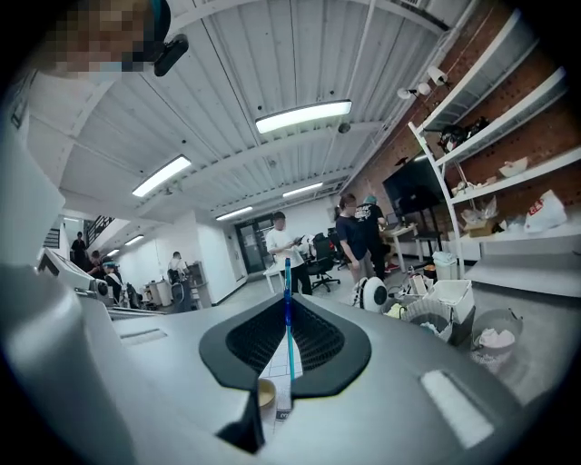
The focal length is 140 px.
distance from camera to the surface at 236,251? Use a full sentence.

The surface at 236,251 sits 16.4 feet from the camera.

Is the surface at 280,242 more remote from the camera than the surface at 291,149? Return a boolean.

False

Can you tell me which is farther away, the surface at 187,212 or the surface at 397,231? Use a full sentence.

Comparing the surface at 187,212 with the surface at 397,231, the object at greater depth is the surface at 187,212.

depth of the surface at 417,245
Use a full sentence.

From the lens, the surface at 417,245 is about 6.6 feet away.

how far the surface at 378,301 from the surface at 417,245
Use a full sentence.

The real-world distance between the surface at 378,301 and the surface at 417,245 is approximately 6.0 feet.

